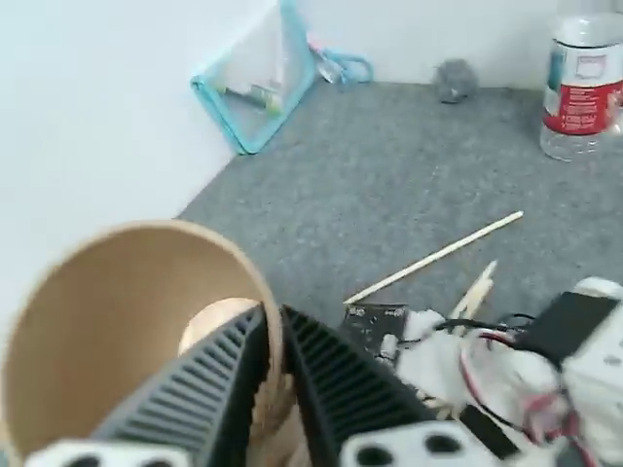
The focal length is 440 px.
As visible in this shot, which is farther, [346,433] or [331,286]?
[331,286]

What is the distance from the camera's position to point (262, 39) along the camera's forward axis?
54.8 centimetres

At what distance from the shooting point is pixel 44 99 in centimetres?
41.1

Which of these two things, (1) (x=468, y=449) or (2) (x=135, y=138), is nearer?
(1) (x=468, y=449)

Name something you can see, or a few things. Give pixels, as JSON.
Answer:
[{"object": "plastic bottle", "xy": [584, 82]}, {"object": "turquoise basket", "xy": [257, 93]}]

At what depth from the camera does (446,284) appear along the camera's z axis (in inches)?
12.79

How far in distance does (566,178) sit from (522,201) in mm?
43

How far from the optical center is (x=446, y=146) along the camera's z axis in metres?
0.398

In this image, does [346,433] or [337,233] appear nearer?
[346,433]

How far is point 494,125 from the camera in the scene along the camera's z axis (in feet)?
1.319

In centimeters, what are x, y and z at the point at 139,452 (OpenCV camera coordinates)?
(-2.6, 3.5, 7.0)

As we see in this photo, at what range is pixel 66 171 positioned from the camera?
1.456ft

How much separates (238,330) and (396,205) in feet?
0.924

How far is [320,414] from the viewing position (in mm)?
84

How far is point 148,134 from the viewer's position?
499 millimetres

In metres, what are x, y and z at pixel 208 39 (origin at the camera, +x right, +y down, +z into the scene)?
(-0.110, -0.225, 0.527)

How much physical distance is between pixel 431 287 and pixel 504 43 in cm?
29.0

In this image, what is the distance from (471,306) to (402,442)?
0.862 ft
